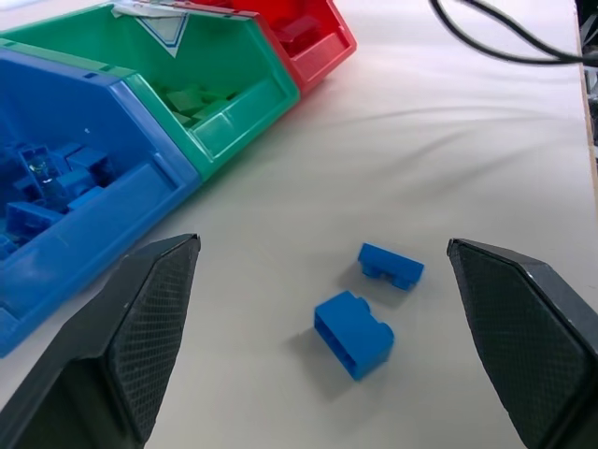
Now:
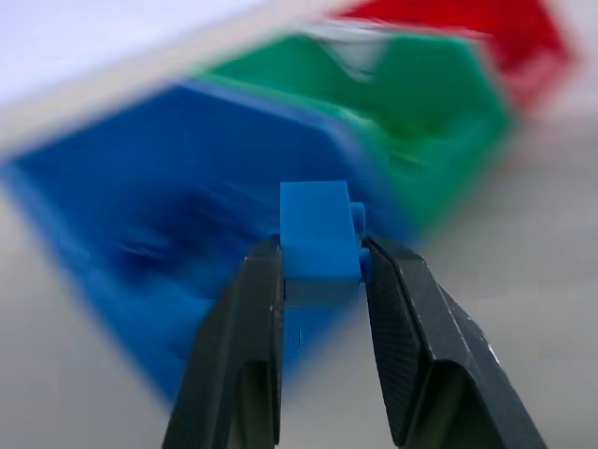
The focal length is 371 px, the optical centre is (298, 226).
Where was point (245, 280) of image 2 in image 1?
on the gripper
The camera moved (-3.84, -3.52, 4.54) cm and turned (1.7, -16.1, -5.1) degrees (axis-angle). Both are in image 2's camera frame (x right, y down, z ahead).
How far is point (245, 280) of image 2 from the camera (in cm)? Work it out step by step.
In image 1: it moves with the camera, so can't triangulate
Depth by eye ≈ 7.1 cm
